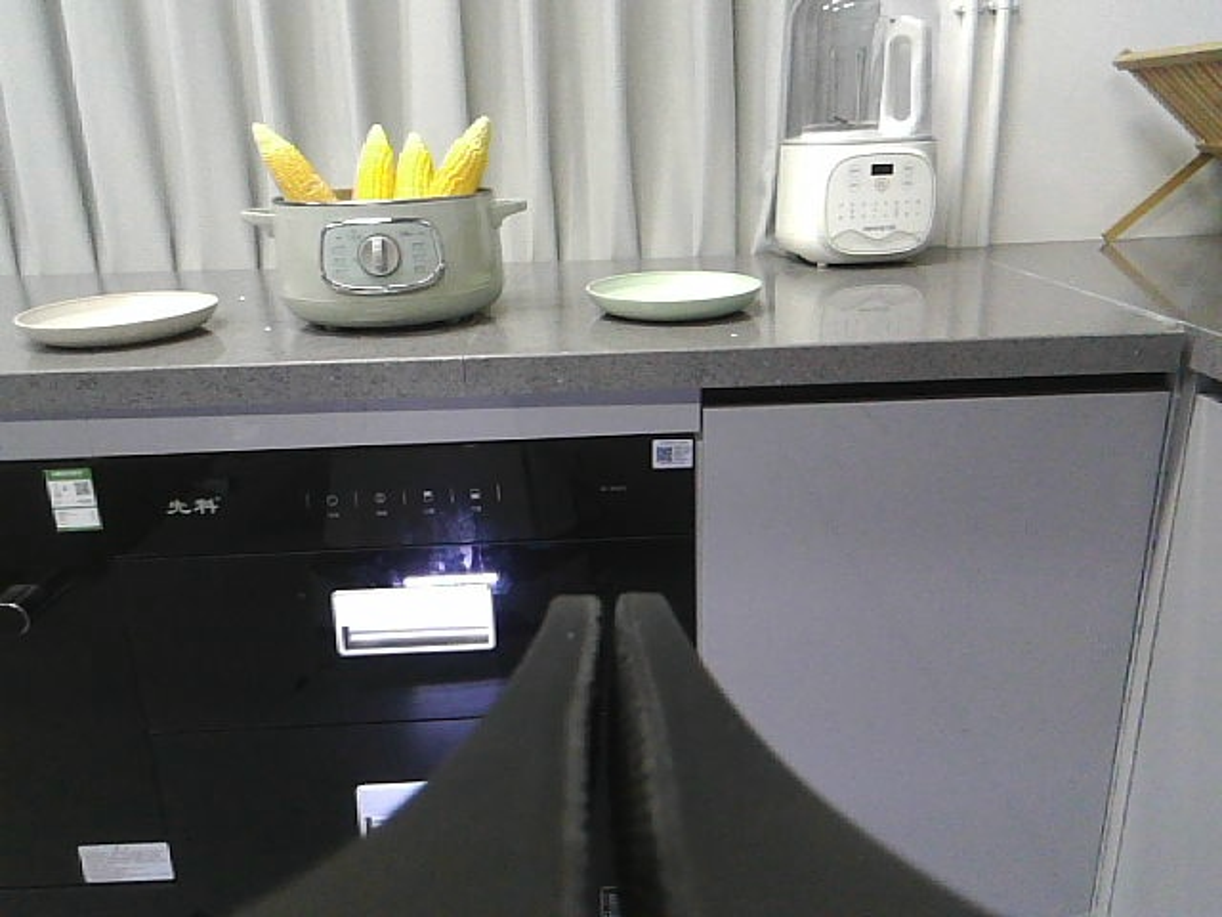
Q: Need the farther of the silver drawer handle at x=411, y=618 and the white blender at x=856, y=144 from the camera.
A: The white blender
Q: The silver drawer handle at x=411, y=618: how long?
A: About 0.16m
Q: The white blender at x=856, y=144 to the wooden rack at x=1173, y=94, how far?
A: About 0.47m
